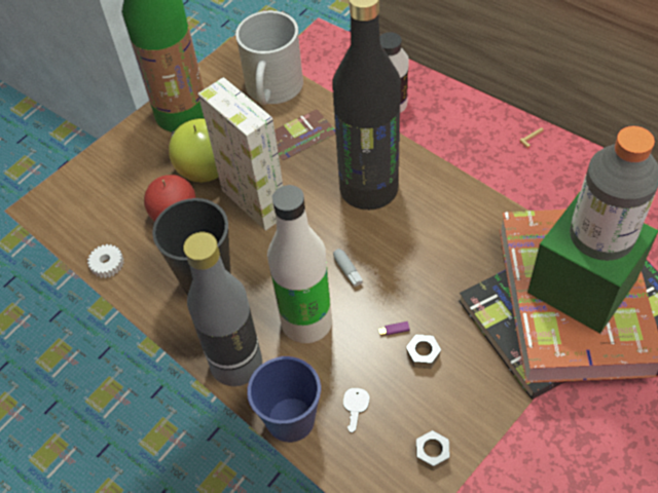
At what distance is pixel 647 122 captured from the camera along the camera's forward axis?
1263 mm

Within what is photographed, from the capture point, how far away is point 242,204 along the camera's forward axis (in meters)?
1.086

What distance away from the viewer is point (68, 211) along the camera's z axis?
1111 millimetres

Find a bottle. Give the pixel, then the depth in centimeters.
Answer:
(367,114), 94.3 centimeters

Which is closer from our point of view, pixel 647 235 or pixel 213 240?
pixel 213 240

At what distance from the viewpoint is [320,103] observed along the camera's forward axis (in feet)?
3.924

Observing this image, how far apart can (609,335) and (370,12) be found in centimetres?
41.3

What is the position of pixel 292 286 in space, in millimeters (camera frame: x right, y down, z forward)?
(-37, 41, 883)

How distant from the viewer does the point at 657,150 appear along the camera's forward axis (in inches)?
50.69

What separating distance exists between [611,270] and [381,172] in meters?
0.302

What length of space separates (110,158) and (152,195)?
0.489 feet

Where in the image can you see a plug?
(348, 267)

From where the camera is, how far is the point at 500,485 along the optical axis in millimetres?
879

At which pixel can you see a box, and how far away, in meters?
[585,275], 0.855 meters

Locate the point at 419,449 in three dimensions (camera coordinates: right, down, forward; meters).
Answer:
(0.093, 0.208, 0.886)

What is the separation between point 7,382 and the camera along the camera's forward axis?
6.432 feet

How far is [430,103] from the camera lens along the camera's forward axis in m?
1.186

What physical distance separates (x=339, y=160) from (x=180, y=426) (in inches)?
40.59

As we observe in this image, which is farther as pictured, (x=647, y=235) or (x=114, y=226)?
(x=114, y=226)

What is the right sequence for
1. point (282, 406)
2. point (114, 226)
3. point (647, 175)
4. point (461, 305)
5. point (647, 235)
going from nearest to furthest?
point (647, 175) → point (647, 235) → point (282, 406) → point (461, 305) → point (114, 226)
